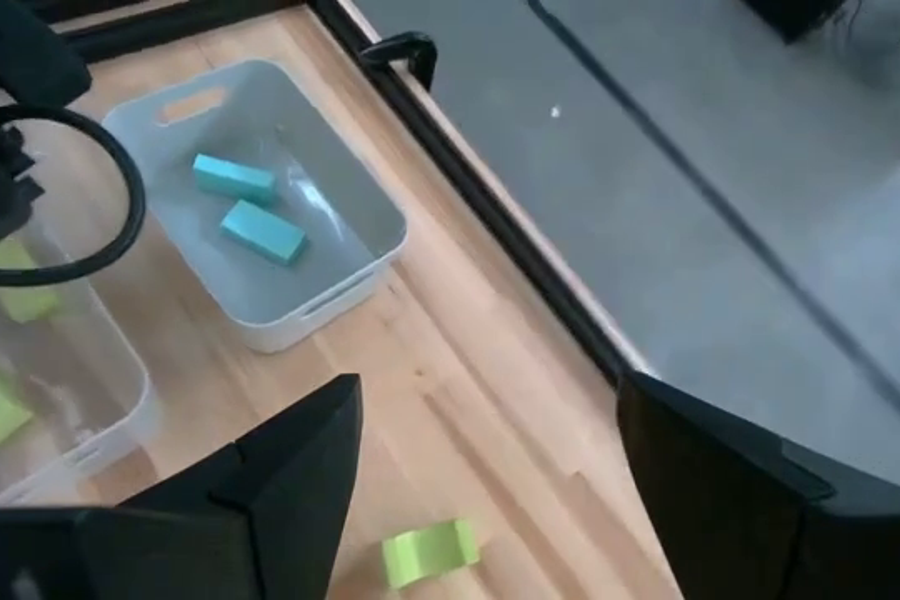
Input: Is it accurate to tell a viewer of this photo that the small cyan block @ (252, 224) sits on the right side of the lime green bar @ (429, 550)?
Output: no
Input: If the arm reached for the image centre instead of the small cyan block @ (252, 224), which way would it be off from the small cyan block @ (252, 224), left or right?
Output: right
